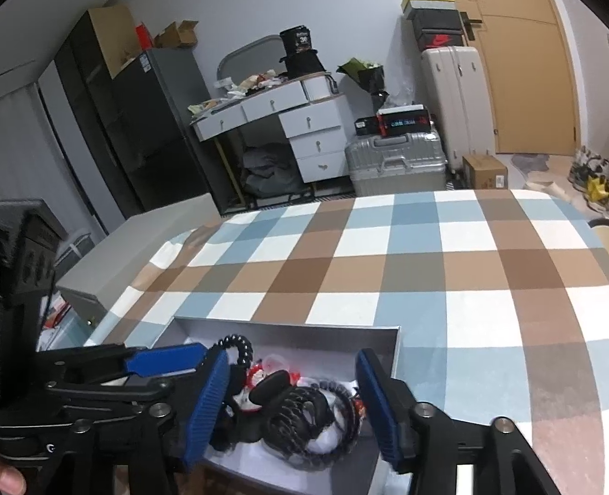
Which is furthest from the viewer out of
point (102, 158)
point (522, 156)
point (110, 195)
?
point (110, 195)

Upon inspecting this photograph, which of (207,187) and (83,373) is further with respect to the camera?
(207,187)

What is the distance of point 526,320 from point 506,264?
0.075 metres

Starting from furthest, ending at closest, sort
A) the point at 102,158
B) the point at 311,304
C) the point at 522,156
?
the point at 102,158 → the point at 522,156 → the point at 311,304

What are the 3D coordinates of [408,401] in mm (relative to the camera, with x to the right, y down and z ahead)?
(34, 48, 76)

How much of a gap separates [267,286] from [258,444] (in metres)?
0.189

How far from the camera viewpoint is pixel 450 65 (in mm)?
1041

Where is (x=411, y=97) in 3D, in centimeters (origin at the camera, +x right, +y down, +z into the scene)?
(59.9, -85.7, 135.7)

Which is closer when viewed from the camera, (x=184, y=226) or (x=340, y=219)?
(x=340, y=219)

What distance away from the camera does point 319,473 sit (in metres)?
0.133

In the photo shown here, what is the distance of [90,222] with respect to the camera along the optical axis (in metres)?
2.588

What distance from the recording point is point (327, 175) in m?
1.684

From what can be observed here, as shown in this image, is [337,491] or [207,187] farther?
[207,187]

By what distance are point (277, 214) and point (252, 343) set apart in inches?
13.20

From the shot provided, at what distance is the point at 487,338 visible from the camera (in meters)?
0.178

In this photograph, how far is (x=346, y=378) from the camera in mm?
182

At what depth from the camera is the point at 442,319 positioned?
210 mm

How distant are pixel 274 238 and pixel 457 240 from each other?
0.257 meters

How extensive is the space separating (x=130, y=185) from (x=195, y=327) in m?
2.611

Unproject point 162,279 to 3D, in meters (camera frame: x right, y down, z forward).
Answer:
(-0.241, 0.050, 0.439)

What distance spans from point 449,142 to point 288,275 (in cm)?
134.8

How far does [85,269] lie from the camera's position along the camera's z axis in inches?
21.36

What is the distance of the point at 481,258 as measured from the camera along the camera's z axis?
25.3 centimetres
